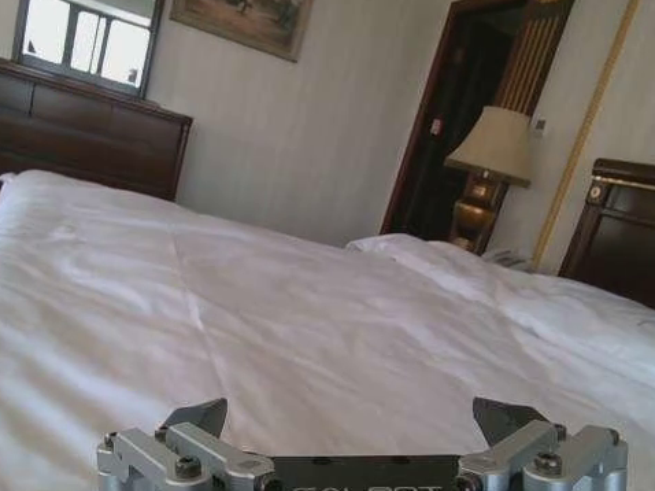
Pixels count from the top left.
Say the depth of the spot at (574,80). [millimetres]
2649 millimetres.
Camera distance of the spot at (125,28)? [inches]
122.8 inches.
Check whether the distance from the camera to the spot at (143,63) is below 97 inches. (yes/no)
No.
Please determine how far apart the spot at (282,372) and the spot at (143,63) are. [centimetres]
299.9 centimetres.
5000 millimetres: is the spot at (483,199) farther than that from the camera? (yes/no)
No.
